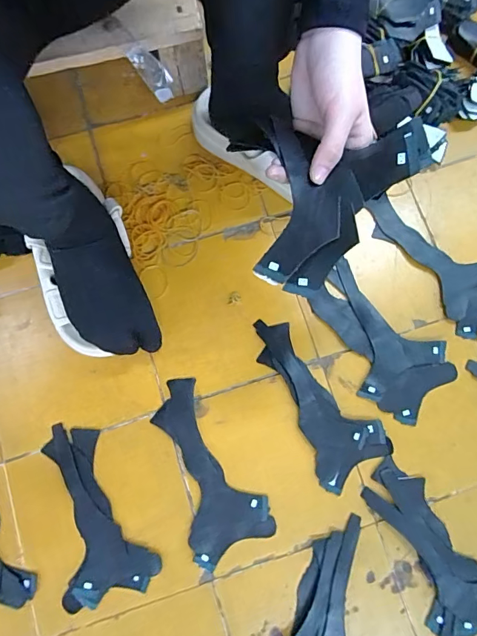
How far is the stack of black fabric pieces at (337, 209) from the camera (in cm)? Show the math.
Edges: (271, 142), (446, 142)
Real size ≈ 13.7 cm
Size in the image = 446 - 271 = 175 px
Focal length ≈ 420 px
Distance from the camera = focal length · real size / size in the image = 420 · 13.7 / 175 = 32.9 cm
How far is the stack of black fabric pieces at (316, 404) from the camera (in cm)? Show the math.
Edges: (253, 323), (340, 494)
Real size ≈ 23.5 cm
Size in the image = √((340 - 253)² + (494 - 323)²) = 192 px
Distance from the camera = focal length · real size / size in the image = 420 · 23.5 / 192 = 51.4 cm
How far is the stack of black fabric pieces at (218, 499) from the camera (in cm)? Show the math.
Edges: (169, 380), (223, 554)
Real size ≈ 21.9 cm
Size in the image = √((223 - 169)² + (554 - 380)²) = 182 px
Distance from the camera = focal length · real size / size in the image = 420 · 21.9 / 182 = 50.5 cm
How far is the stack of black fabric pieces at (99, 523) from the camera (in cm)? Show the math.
Edges: (62, 425), (86, 608)
Real size ≈ 21.6 cm
Size in the image = √((86 - 62)² + (608 - 425)²) = 185 px
Distance from the camera = focal length · real size / size in the image = 420 · 21.6 / 185 = 49.0 cm
